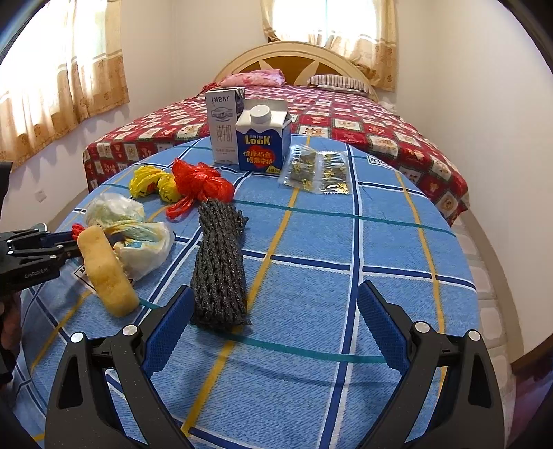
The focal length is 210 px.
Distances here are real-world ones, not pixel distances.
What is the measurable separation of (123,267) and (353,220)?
0.235m

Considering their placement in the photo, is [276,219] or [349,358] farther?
[276,219]

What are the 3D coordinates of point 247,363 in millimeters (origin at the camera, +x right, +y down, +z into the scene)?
(-17, 89, 119)

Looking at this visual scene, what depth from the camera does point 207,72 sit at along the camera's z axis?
2078 mm

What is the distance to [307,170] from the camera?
306 mm

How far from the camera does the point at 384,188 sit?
0.268 metres

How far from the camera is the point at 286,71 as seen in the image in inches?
75.27

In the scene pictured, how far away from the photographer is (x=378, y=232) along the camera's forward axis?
20.7 centimetres

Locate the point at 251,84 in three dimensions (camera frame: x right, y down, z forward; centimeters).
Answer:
(-20.6, -134.2, 168.9)

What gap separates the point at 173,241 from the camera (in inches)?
7.97

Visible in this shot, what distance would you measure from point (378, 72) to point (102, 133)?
289.2cm

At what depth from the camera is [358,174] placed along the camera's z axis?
29.7cm

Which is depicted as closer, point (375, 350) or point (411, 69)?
point (375, 350)

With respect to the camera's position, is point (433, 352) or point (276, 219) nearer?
point (433, 352)

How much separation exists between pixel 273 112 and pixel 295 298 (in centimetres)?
25.2

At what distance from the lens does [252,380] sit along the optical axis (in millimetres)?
109

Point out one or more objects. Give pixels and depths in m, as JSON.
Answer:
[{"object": "yellow sponge", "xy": [103, 272], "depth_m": 0.121}]

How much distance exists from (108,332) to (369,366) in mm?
203
